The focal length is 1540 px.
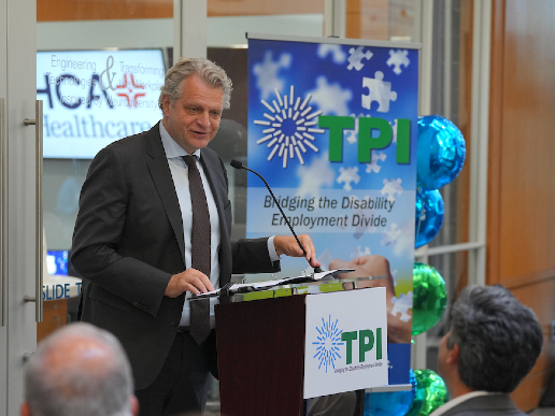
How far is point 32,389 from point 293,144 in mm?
4600

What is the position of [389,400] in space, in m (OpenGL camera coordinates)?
(0.54, -0.93, -7.48)

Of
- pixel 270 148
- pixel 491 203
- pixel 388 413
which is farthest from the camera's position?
pixel 491 203

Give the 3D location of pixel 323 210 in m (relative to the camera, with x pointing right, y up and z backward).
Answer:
(0.19, -0.01, -6.52)

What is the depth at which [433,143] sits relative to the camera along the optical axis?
7.56m

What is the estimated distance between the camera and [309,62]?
21.1 ft

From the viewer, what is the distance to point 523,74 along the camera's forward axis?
1091 cm

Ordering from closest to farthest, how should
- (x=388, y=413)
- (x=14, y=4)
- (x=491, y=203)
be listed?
(x=14, y=4)
(x=388, y=413)
(x=491, y=203)

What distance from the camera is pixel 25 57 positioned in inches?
206

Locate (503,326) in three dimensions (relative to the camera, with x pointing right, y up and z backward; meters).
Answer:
(0.60, -0.31, -4.09)

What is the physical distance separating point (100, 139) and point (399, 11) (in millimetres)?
3765

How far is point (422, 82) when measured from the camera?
935 centimetres

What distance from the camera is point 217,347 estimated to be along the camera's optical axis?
3769 mm

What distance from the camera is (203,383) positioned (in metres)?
4.39

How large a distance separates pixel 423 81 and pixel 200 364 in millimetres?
5268

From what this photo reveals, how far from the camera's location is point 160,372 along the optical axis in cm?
418

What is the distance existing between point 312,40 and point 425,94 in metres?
2.95

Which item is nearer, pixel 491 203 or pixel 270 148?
pixel 270 148

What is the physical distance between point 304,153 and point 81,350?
464 cm

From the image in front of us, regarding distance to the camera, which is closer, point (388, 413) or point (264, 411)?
point (264, 411)

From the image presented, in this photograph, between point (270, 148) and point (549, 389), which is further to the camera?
point (549, 389)

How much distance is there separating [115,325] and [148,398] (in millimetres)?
219

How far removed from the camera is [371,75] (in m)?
6.67
